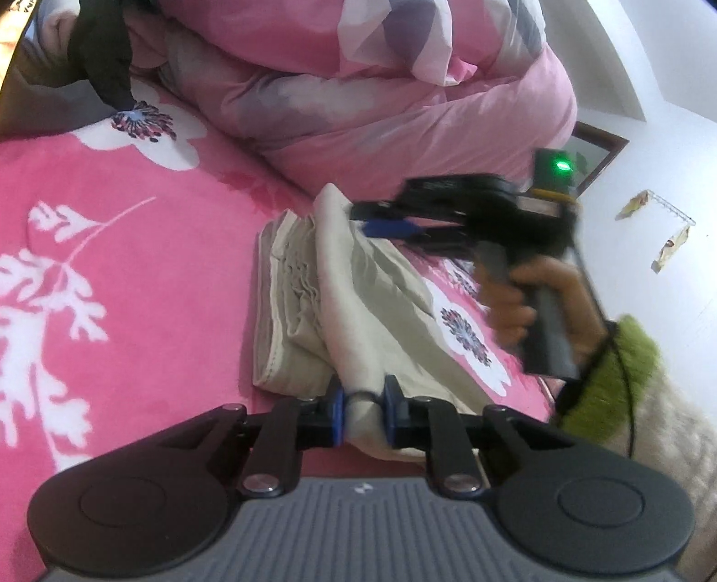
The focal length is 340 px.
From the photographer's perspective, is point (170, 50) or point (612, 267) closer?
point (170, 50)

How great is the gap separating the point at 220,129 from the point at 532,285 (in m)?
0.45

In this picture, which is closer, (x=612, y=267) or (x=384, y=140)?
(x=384, y=140)

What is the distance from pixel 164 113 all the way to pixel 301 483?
468 millimetres

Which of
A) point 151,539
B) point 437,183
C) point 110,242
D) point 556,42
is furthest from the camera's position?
point 556,42

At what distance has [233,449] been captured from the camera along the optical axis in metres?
0.08

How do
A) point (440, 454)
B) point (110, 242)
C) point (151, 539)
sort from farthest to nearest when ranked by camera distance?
point (110, 242) > point (440, 454) > point (151, 539)

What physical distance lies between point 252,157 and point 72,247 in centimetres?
36.1

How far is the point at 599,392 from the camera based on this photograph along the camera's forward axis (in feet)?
0.68

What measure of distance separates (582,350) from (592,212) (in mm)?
2220

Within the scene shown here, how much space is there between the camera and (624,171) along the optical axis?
1731 millimetres

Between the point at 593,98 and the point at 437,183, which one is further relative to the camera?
the point at 593,98

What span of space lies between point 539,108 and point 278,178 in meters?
0.39

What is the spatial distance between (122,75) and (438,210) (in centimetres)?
36.9

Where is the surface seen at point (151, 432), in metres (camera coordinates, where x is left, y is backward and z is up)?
(0.083, -0.109, -0.056)

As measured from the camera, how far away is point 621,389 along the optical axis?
0.20 meters

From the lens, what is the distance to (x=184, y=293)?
183 mm

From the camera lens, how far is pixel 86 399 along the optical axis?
0.309 feet

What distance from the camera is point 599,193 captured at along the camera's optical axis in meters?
1.85

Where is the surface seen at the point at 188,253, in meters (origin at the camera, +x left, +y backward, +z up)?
(0.117, -0.212, 0.026)

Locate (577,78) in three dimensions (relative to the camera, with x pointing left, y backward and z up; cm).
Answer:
(-191.8, -208.2, 189.7)

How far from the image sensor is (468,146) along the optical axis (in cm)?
39.6

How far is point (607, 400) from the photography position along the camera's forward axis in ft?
0.66
